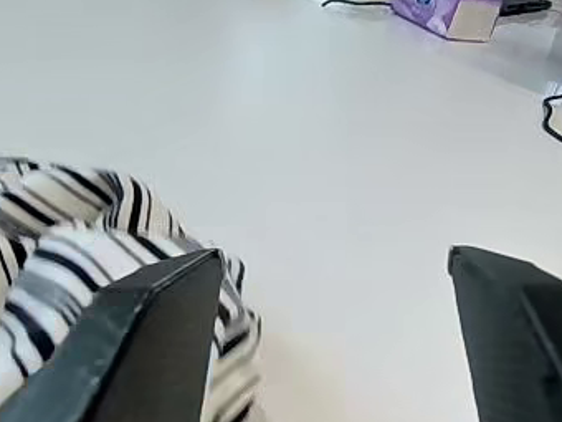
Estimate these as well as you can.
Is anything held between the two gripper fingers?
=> No, the gripper is open with nothing between its fingers
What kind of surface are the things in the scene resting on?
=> A smooth white surface, likely a tabletop
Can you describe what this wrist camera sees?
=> A mostly bare white surface fills the view, with two dark gripper fingers reaching in from the bottom corners. A crumpled cloth with black, grey and cream stripes lies at the left, partly behind one finger. At the top right are a purple and white box-like object and some black cables.
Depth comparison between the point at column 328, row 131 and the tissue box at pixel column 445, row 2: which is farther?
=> The tissue box at pixel column 445, row 2
